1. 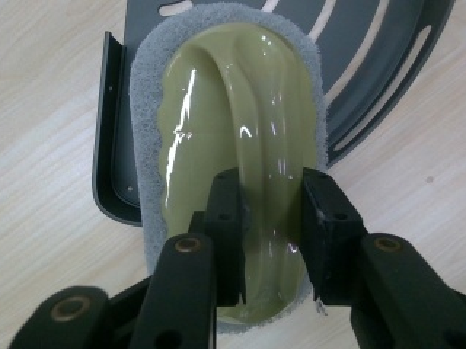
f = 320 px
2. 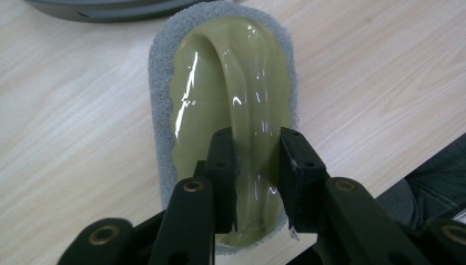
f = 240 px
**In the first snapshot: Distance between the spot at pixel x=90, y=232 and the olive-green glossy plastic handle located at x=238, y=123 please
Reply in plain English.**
I'd say 20.5 cm.

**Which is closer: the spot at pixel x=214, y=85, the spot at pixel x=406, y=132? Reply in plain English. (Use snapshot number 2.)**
the spot at pixel x=214, y=85

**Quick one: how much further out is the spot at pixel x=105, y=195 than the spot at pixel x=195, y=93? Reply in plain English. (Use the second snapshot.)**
By about 8.8 cm.

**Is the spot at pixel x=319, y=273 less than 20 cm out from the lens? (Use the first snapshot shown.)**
yes

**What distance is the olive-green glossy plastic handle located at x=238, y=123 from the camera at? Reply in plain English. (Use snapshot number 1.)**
The depth is 9.5 cm.

